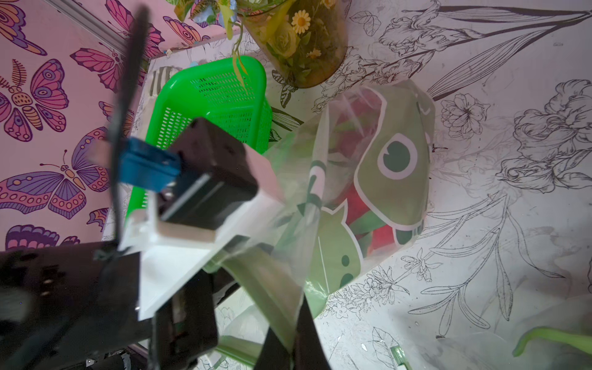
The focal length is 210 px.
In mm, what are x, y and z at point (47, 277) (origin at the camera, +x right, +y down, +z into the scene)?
(-118, 43, 100)

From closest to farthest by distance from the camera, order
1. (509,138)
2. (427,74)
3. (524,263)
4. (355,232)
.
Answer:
(355,232), (524,263), (509,138), (427,74)

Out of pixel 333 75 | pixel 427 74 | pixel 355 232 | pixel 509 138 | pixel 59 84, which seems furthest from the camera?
pixel 59 84

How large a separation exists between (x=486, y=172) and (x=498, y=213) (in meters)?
0.049

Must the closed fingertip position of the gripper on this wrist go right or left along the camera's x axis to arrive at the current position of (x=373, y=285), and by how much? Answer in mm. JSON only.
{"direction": "right", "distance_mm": 118}

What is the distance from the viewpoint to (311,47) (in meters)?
0.327

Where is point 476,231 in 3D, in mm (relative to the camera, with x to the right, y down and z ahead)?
(235, 59, 263)

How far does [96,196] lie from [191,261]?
788 millimetres

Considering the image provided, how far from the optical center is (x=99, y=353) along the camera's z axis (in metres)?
0.108

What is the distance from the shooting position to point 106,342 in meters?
0.108

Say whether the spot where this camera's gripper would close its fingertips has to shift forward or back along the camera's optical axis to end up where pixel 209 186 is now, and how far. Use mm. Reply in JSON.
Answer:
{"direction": "back", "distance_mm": 22}

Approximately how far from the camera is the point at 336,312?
0.309 m

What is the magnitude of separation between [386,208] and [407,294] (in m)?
0.157

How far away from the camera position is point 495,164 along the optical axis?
10.55 inches

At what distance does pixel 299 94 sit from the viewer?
1.360 ft

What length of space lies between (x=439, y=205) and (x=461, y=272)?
8.1 cm

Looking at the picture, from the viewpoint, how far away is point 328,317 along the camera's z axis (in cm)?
31.2

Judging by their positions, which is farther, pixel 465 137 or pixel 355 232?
pixel 465 137

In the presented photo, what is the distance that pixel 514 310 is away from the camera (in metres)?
0.235

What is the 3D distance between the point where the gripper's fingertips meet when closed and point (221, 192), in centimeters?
5.7

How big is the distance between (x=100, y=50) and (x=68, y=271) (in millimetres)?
827

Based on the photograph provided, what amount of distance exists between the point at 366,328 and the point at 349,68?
396 mm

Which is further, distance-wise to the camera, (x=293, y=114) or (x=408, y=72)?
(x=293, y=114)

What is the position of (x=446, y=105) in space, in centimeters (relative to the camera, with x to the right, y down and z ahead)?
(22.8, -10.5, 30.5)

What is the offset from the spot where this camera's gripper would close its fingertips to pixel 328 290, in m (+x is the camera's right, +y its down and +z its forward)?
(0.035, 0.046, 0.102)

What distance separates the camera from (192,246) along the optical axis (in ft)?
0.283

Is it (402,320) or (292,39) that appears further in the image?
(292,39)
